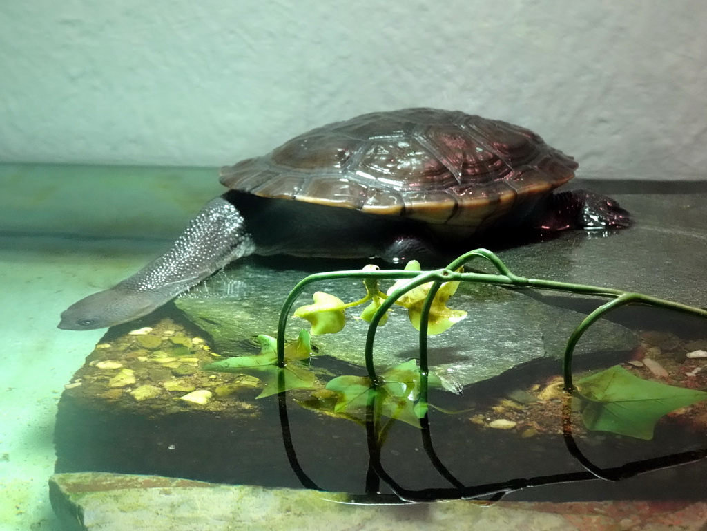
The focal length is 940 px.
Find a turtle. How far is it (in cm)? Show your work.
Location: (364, 202)
Edge pixels: (63, 312), (572, 159)
Span in the image = √((572 - 63)² + (312 - 159)²) = 531 px
Physical span ≈ 33.6 cm
Depth = focal length × physical span / span in the image = 940 × 33.6 / 531 = 59.5 cm
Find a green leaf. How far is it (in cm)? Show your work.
Location: (388, 393)
Edge pixels: (328, 389), (443, 384)
Span in the image = √((443 - 328)² + (389 - 384)²) = 115 px
Physical span ≈ 5.1 cm
Depth = focal length × physical span / span in the image = 940 × 5.1 / 115 = 41.7 cm
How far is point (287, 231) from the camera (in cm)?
60.5
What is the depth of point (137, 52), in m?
0.792
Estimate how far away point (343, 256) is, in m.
0.598
